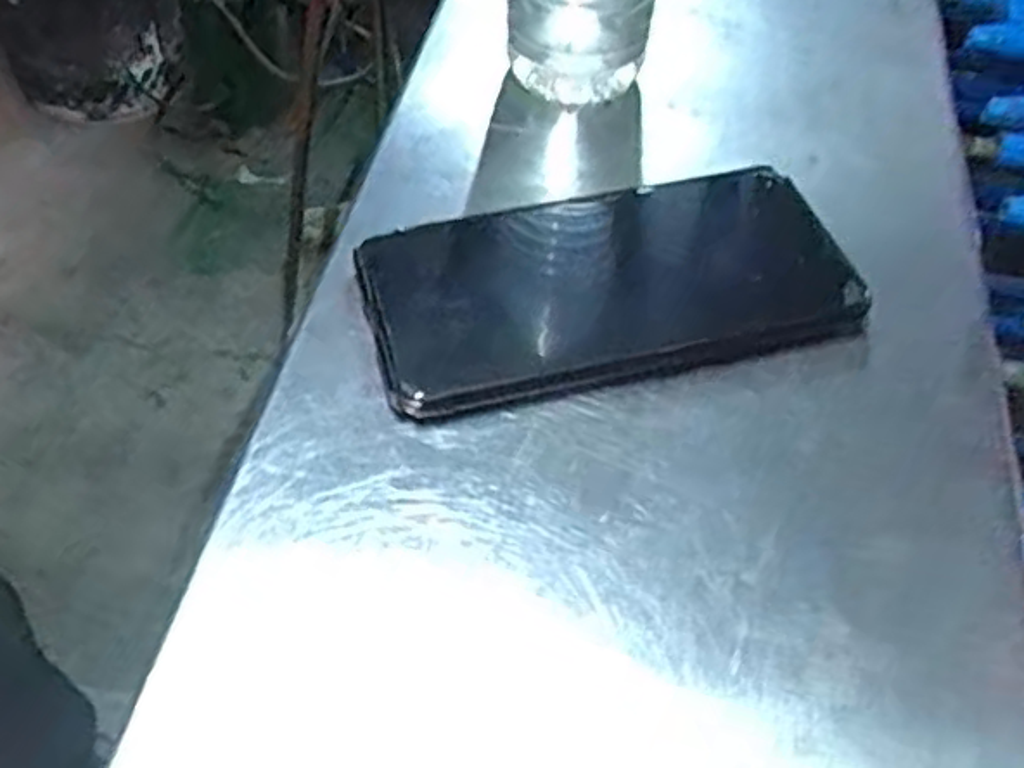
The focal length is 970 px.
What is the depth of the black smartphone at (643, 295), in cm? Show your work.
Edge pixels: (371, 332), (836, 242)
True size parallel to the image plane ~ 16.3 cm
Size in pixels = sqrt((836 - 371)**2 + (332 - 242)**2) = 474 px
Depth = focal length * true size / size in pixels = 970 * 16.3 / 474 = 33.4 cm
